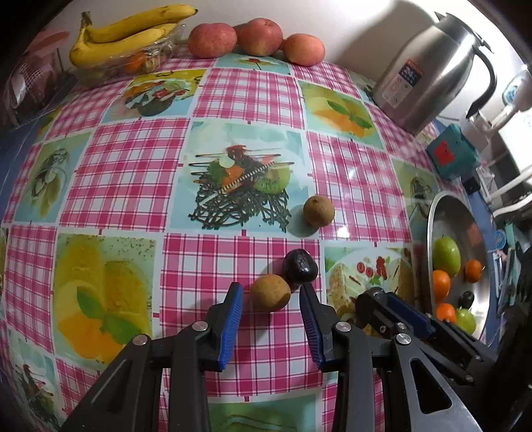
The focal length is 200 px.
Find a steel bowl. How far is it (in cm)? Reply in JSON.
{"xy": [444, 212], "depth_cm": 20.8}
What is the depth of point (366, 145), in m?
0.215
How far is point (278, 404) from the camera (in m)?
0.114
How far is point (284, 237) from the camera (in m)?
0.156
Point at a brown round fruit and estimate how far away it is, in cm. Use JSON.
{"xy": [270, 293], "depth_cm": 11.9}
